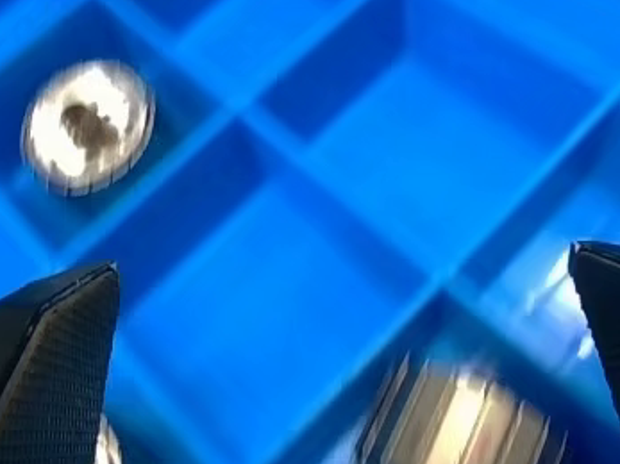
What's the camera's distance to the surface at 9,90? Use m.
0.170

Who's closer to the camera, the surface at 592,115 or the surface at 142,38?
surface at 592,115

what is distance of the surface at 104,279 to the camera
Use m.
0.099

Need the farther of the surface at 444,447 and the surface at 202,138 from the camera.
surface at 202,138

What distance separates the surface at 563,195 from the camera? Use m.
0.154

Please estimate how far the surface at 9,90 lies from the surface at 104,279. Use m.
0.094

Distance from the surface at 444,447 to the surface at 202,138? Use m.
0.078

